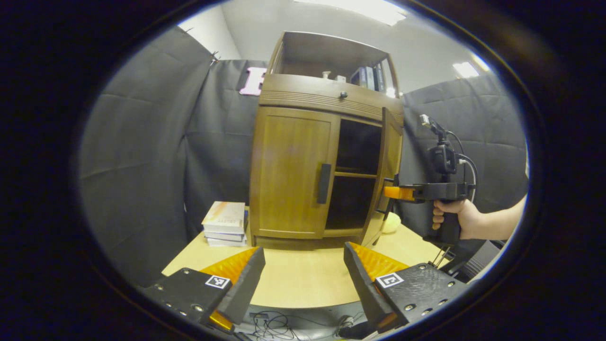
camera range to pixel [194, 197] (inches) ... 31.2
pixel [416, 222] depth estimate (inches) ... 25.5
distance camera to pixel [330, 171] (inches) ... 19.4
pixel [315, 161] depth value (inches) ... 19.5
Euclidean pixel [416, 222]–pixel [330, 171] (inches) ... 26.6
